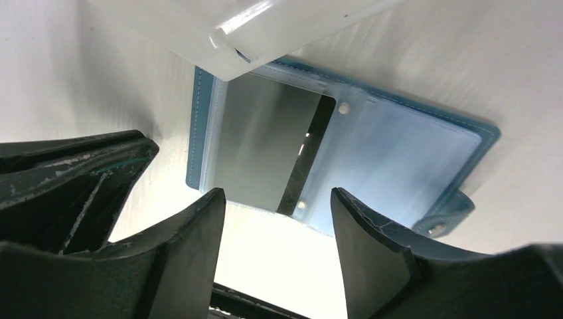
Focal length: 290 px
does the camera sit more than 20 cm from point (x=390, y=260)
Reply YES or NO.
NO

